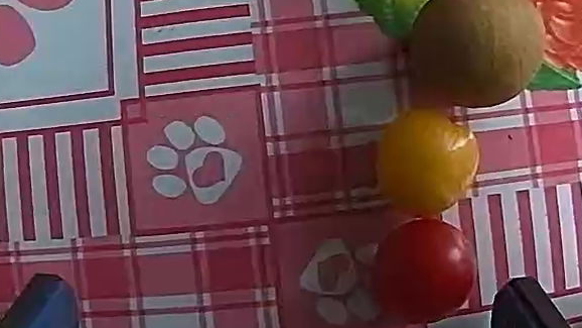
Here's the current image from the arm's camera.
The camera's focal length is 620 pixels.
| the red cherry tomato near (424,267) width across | 0.02 meters |
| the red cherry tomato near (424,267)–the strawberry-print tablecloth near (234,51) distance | 0.06 meters |
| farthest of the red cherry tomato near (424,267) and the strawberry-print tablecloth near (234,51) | the strawberry-print tablecloth |
